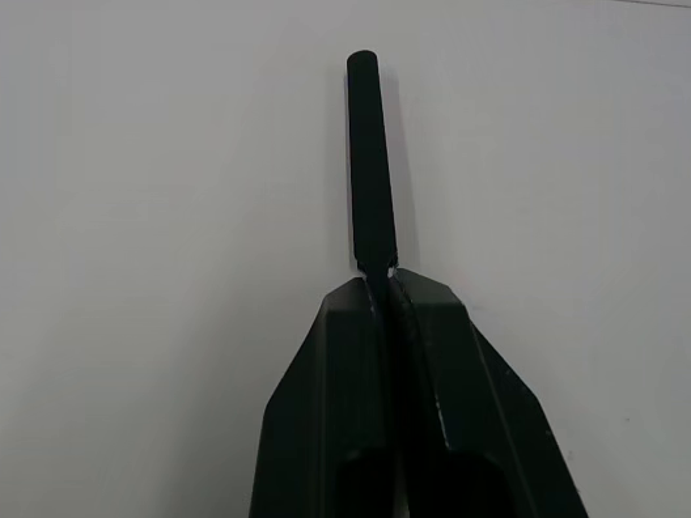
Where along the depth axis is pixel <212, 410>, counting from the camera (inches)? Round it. ~3 inches
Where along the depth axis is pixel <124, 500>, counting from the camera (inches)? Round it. ~3 inches
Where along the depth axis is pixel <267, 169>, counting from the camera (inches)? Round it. ~5 inches
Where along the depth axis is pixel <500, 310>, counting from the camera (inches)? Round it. ~4 inches
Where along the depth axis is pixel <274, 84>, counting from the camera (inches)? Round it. ~5 inches
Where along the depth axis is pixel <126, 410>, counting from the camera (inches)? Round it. ~3 inches
